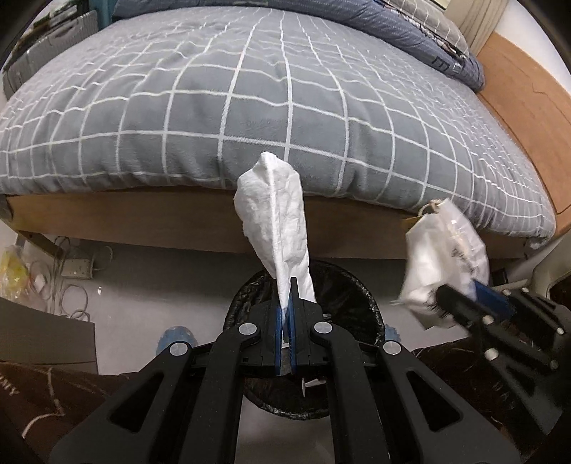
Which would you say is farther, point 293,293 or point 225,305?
point 225,305

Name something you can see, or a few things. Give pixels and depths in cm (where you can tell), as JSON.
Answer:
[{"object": "bag", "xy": [445, 257], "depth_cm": 12.9}, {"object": "blue pillow", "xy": [410, 32]}, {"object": "pale floor", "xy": [150, 285], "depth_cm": 53.0}, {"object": "trash bin", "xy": [360, 296], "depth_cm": 38.1}, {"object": "grey checked duvet", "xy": [249, 100], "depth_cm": 14.5}, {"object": "power strip", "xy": [76, 268]}]

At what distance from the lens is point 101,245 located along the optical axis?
21.03 inches

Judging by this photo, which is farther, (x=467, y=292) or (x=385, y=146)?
(x=385, y=146)

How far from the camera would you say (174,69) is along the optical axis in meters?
0.14

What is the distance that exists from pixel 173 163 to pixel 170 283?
49.4cm

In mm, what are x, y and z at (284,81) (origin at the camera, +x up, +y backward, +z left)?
(133, -157, -1)

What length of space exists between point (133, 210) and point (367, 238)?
33.6 centimetres

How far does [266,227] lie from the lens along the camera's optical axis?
0.346 feet

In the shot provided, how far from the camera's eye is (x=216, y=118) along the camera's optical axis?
5.64 inches

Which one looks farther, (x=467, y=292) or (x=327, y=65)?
(x=327, y=65)

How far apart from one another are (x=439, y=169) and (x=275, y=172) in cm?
18.9

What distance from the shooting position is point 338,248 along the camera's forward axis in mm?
360

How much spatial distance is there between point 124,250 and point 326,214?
622 mm

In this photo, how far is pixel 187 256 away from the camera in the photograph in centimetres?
58.8

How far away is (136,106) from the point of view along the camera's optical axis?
0.13m

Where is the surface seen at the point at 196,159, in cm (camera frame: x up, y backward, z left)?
(5.8, -15.3, 6.7)

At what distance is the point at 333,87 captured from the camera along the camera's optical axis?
16.8 cm
